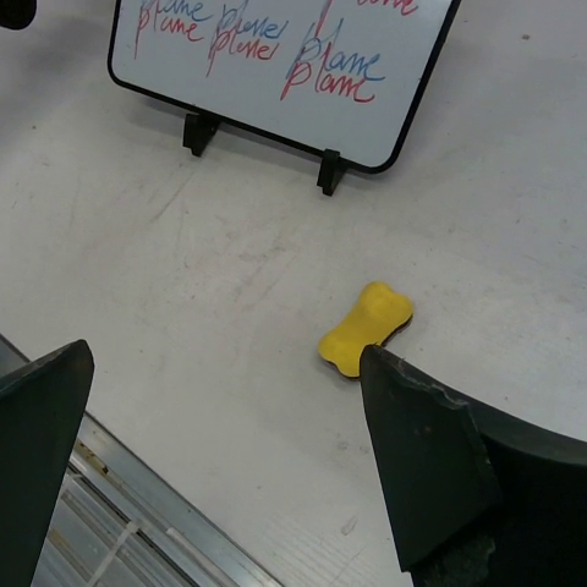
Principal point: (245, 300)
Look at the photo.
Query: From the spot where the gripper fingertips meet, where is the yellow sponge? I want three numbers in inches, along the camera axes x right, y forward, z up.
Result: (4.2, 7.8, 0.3)
